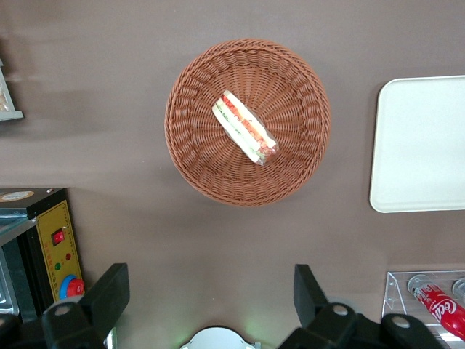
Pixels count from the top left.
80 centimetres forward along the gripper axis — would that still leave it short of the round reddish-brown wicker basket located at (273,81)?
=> No
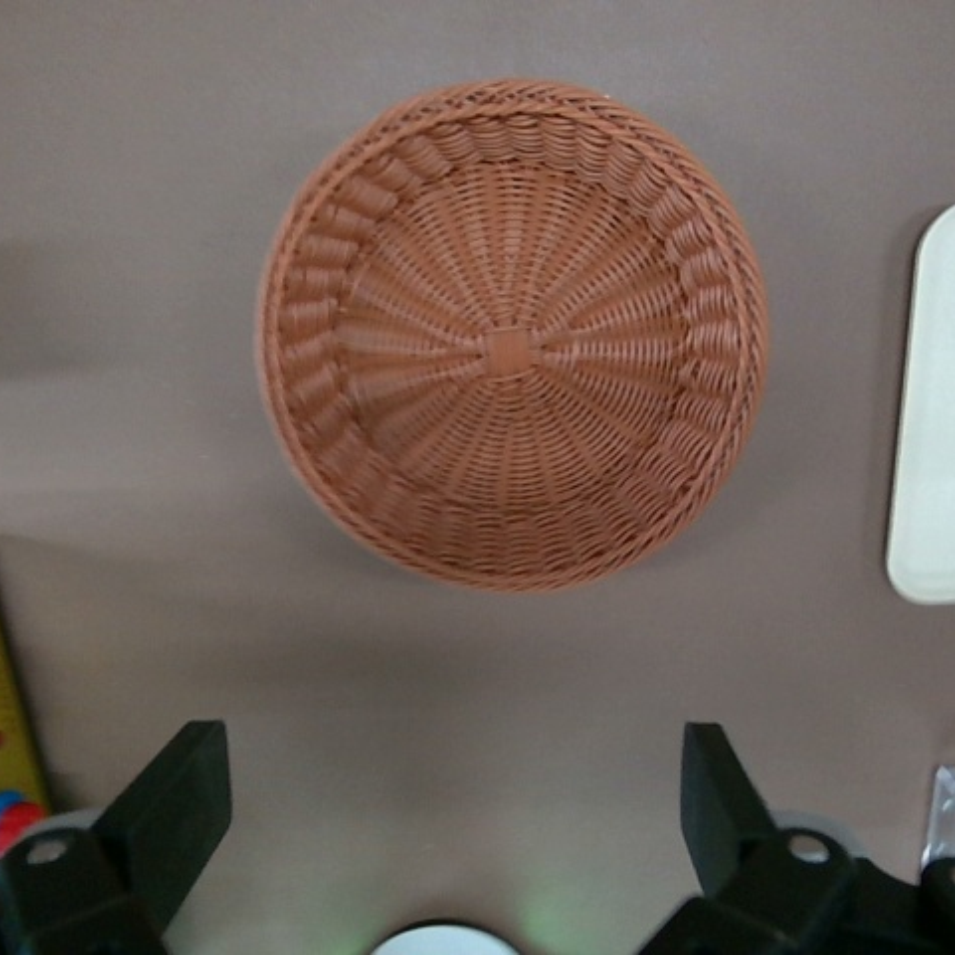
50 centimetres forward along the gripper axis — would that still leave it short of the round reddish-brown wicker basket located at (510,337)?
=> No
